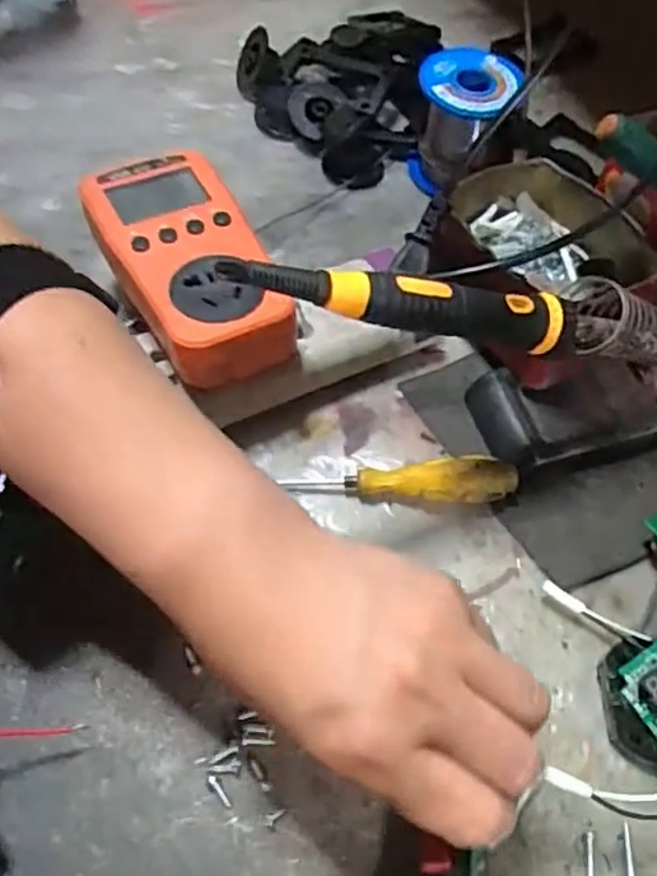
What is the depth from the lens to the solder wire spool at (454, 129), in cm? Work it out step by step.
Edge pixels: (505, 57), (421, 191)
Actual size parallel to the image plane ~ 9.8 cm
Apparent size = sqrt((505 - 421)**2 + (191 - 57)**2) = 158 px
Focal length ~ 730 px
Distance = focal length * actual size / apparent size = 730 * 9.8 / 158 = 45.3 cm
